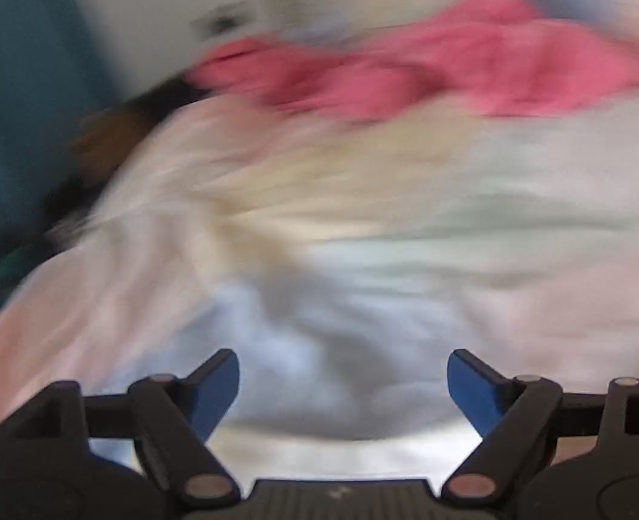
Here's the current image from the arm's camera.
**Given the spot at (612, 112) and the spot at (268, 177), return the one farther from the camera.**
For the spot at (612, 112) versus the spot at (268, 177), the deeper object is the spot at (268, 177).

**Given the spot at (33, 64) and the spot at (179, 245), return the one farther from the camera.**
For the spot at (33, 64) versus the spot at (179, 245), the deeper object is the spot at (33, 64).

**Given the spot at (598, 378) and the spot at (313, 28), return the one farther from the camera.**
For the spot at (598, 378) versus the spot at (313, 28), the deeper object is the spot at (313, 28).

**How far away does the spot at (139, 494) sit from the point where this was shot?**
The range from the camera to the spot at (139, 494) is 5.3 centimeters.

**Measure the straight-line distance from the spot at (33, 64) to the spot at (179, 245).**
The real-world distance between the spot at (33, 64) and the spot at (179, 245) is approximately 149.7 centimeters.

